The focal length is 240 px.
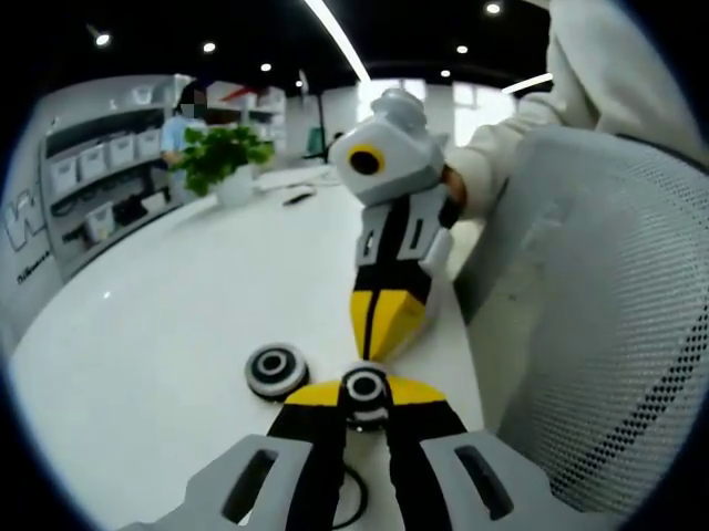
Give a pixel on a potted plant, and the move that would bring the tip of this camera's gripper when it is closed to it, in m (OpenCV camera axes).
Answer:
(223, 160), offset (-0.416, -0.389, 0.450)

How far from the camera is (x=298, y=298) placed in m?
0.228

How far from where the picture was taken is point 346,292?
0.234 m

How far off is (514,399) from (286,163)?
4.691m

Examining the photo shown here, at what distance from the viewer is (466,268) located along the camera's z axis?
0.234 meters

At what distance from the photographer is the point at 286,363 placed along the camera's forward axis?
0.135m

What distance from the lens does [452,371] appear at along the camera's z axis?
144mm

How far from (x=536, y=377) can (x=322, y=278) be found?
22.4 cm

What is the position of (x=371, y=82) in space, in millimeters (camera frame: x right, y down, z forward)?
(241, -4085, 3906)

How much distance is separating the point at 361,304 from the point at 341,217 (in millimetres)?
319

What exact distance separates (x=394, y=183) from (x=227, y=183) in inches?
26.97

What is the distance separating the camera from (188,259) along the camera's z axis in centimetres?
34.1

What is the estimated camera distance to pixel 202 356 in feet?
0.520

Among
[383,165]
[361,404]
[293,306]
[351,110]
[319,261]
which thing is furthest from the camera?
[351,110]

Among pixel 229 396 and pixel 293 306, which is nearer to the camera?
pixel 229 396

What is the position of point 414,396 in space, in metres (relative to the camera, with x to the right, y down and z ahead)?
(0.023, 0.054, 0.088)

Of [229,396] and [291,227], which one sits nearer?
[229,396]

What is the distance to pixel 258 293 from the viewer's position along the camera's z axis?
9.40 inches
